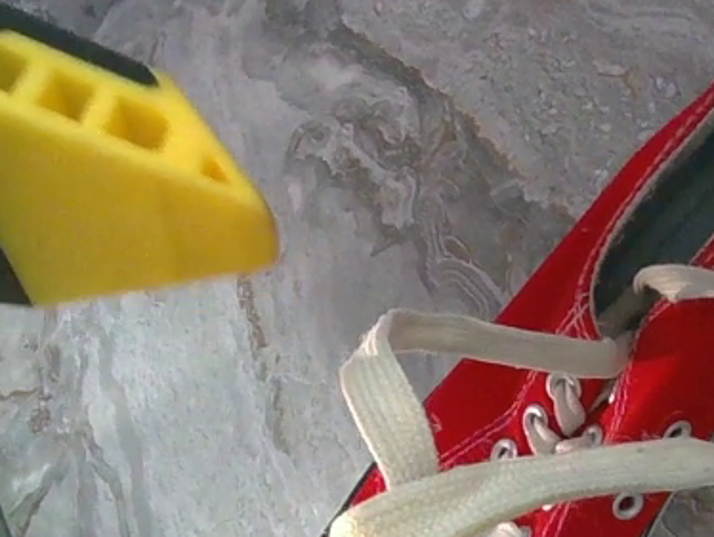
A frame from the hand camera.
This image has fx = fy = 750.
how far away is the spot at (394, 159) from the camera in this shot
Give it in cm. About 32.8 cm.
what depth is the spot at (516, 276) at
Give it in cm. The spot at (516, 276) sits about 26.3 cm away.
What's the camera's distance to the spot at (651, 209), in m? 0.180 m from the camera.
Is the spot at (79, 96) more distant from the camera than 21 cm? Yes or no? no
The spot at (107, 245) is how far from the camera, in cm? Looks like 14.8 cm.
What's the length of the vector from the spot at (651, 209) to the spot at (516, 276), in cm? Close to 8.6 cm.
